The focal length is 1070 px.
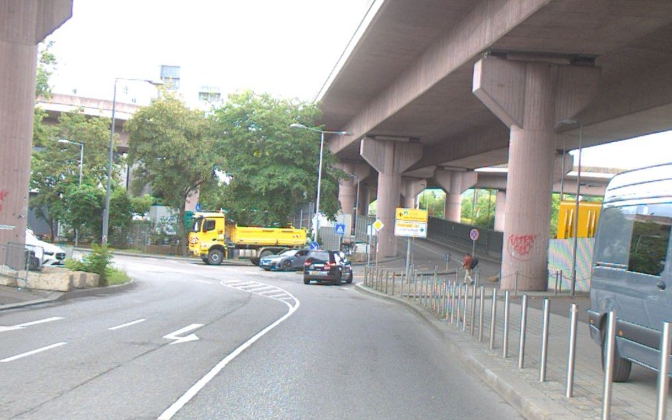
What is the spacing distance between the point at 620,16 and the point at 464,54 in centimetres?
1314

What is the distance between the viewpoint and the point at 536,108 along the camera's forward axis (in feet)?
155

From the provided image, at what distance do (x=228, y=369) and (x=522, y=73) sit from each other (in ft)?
117

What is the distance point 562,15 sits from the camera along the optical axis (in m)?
39.3

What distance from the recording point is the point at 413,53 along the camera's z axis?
6388 cm

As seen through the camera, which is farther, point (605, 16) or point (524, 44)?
point (524, 44)

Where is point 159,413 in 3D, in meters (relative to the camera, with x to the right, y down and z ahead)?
(-1.62, 1.78, 9.77)

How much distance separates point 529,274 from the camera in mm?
46876

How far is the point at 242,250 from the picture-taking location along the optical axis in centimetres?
7370

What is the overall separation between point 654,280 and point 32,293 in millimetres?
20442

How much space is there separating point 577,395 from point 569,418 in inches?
63.6

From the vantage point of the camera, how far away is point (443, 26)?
55.2m

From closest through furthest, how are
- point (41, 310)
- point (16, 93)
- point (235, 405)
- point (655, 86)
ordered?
point (235, 405), point (41, 310), point (16, 93), point (655, 86)

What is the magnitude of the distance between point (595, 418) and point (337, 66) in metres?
67.7

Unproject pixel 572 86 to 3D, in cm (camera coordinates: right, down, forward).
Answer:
(1035, -514, 4753)

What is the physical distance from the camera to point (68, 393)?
11046 mm

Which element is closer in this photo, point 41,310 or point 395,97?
point 41,310

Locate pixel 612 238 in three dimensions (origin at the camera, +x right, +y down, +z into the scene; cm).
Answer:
(358, 36, 1401)

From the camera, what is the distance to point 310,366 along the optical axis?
14.5m

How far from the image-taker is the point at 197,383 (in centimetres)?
1224

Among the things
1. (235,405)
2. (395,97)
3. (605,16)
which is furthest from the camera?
(395,97)

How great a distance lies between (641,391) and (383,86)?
67845 mm

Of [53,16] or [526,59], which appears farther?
[526,59]
